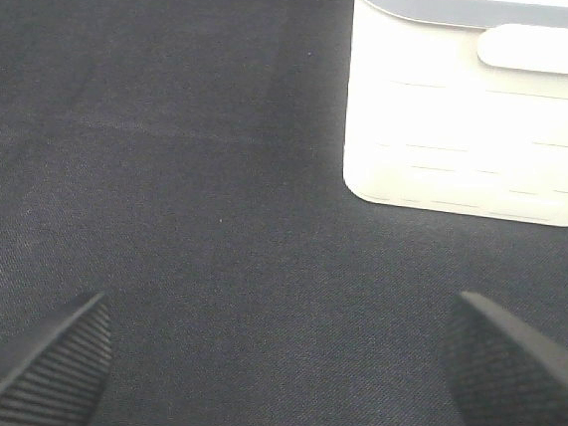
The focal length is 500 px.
Question: How far is the point at (439,169) away from the white bin at (473,106)? Round it.
Answer: 3 inches

Question: How far away does the point at (338,322) sit from the point where this was shot? Round it.
Answer: 15 inches

Question: please estimate depth for the white bin at (473,106)
Round it.
Answer: 13 inches

